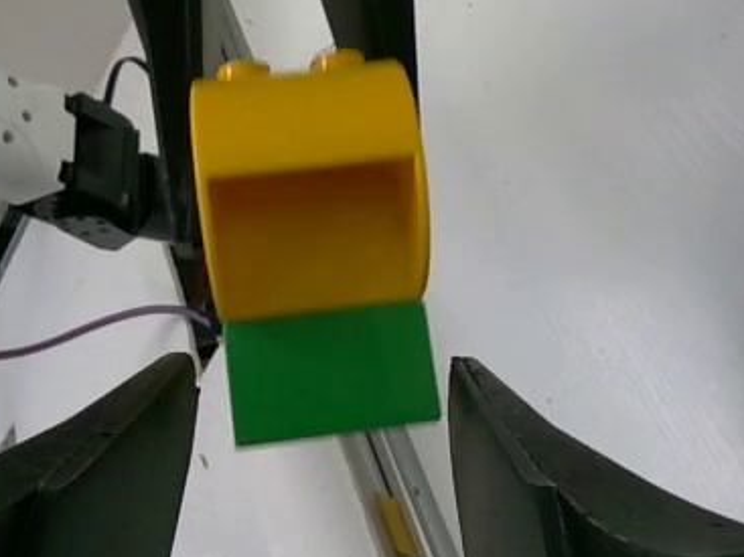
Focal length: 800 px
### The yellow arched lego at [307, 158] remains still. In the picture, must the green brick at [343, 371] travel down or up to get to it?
Up.

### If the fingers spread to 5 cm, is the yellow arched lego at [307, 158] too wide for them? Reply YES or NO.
NO.

